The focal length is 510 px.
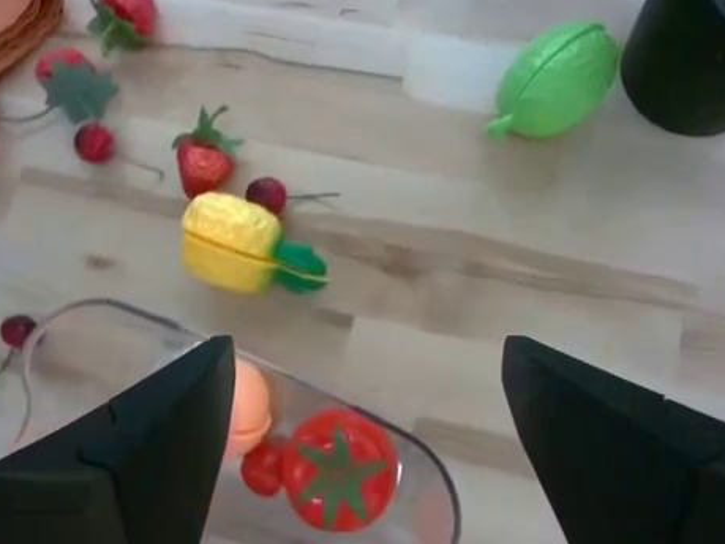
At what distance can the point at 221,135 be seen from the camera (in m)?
0.305

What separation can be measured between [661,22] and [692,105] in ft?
0.150

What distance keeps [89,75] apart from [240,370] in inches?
7.81

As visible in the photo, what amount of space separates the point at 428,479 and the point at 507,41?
25.6 centimetres

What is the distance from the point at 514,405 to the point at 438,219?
198mm

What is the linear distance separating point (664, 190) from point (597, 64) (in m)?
0.084

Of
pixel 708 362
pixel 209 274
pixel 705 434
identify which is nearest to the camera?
pixel 705 434

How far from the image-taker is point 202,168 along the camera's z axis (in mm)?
275

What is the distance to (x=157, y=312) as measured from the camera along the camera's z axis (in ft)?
0.948

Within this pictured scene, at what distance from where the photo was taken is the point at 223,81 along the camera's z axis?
31.1 centimetres

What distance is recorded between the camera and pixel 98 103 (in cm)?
30.6

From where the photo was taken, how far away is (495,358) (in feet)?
0.925

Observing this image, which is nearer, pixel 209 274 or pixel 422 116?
pixel 209 274

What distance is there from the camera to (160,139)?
306 millimetres

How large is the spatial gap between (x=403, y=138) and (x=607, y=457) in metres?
0.249

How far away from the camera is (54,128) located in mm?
309

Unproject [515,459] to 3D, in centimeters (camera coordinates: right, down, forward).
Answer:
(8.0, 9.8, 27.4)

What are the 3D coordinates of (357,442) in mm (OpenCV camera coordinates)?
(-2, 76, 229)

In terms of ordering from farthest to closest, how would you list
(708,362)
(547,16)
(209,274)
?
1. (547,16)
2. (708,362)
3. (209,274)

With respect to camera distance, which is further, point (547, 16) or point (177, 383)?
point (547, 16)

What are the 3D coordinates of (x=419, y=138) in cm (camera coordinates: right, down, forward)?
(3.3, -7.8, 30.3)

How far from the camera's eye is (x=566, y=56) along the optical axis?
259 mm

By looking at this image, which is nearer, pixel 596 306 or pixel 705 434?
pixel 705 434
